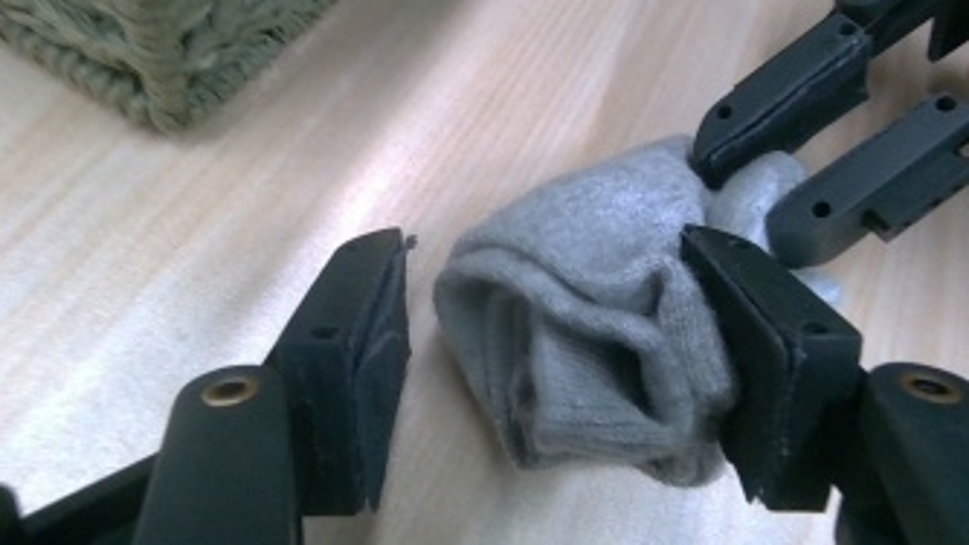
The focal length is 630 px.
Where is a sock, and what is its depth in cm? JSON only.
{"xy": [578, 326], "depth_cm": 8.2}
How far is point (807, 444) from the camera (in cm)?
6.8
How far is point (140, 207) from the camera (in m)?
0.107
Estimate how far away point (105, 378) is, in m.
0.094
